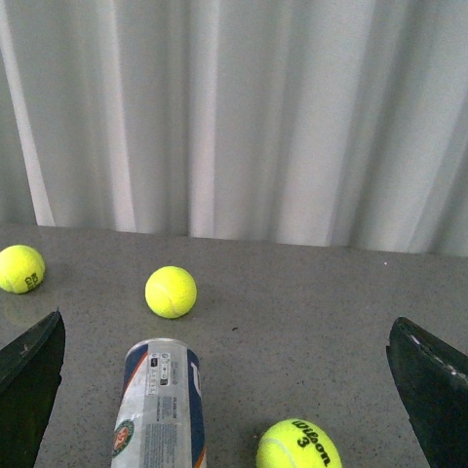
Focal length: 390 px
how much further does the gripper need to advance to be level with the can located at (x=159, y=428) 0.109 metres
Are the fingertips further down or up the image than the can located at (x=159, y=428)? up
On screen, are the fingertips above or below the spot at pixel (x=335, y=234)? below
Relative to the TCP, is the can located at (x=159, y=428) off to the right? no
